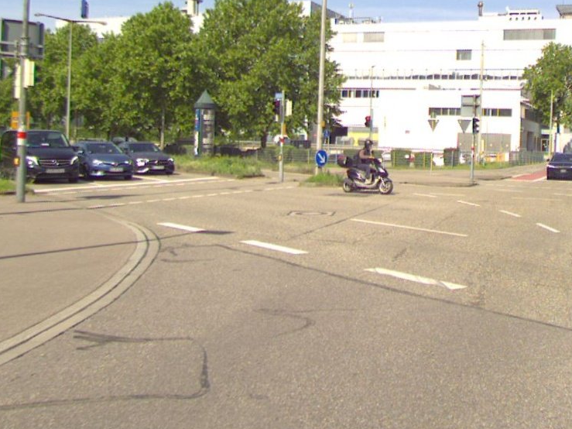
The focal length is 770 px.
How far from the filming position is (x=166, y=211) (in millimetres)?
16464

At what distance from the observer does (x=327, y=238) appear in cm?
1205

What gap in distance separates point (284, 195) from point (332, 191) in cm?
235

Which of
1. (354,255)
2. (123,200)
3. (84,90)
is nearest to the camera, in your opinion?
(354,255)

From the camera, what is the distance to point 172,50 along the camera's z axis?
63.5m

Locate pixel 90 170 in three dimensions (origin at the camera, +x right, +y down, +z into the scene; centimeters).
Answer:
(-721, -161, 2916)

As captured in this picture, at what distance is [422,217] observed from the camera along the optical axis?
15.7 m

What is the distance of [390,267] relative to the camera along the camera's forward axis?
9.41m

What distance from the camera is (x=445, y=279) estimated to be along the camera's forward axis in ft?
28.1

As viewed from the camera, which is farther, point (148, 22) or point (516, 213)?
point (148, 22)

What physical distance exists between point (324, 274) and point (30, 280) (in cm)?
313

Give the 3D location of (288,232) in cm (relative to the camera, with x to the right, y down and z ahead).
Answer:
(5, 28, 1272)

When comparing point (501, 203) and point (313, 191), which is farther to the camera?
point (313, 191)

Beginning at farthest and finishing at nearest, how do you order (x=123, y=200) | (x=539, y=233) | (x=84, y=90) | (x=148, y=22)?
(x=84, y=90) → (x=148, y=22) → (x=123, y=200) → (x=539, y=233)

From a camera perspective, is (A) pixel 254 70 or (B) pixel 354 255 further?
(A) pixel 254 70

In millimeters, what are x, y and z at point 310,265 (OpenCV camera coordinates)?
(319, 595, 9513)

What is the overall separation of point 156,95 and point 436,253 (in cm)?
5839

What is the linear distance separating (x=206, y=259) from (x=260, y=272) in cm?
122

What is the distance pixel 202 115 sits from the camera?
58.8m

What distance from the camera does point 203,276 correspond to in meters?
8.69

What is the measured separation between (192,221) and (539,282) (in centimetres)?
757

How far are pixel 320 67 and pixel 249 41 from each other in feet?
21.3

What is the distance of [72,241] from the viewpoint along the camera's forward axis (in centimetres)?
1120
